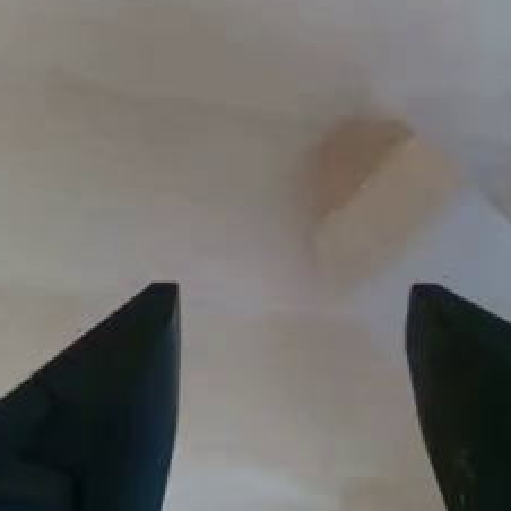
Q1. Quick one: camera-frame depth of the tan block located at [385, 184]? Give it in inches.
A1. Somewhere near 5.6 inches.

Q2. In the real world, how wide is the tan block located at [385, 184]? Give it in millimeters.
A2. 30 millimeters, roughly.

